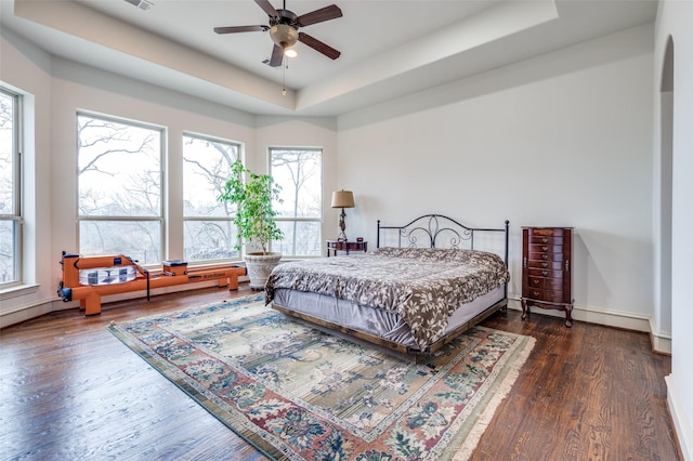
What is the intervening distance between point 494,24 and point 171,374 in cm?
442

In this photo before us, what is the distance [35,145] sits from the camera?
3.54 metres

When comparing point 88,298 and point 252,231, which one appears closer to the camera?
point 88,298

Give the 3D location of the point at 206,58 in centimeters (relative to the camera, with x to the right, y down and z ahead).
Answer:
(-196, -240, 443)

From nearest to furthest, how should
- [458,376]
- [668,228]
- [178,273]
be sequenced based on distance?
[458,376] < [668,228] < [178,273]

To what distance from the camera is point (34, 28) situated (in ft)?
10.4

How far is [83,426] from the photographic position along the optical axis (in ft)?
5.55

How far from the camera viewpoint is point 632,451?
1519 millimetres

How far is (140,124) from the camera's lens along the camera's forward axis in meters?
4.61

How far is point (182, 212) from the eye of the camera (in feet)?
16.4

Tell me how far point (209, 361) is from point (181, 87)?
13.3 feet

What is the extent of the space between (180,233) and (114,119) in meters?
1.78

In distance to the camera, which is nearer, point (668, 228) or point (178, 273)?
point (668, 228)

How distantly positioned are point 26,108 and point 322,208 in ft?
13.3

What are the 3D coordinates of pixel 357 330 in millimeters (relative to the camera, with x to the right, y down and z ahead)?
(99, 873, 2764)

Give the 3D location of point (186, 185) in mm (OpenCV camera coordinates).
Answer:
(-2577, -725, 5113)

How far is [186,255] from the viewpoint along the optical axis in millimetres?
5121

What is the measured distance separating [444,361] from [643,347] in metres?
1.82

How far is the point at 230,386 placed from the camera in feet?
6.90

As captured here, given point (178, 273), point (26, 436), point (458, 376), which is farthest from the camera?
point (178, 273)

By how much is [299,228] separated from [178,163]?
226cm

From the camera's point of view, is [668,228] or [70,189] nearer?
[668,228]

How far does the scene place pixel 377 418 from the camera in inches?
69.9
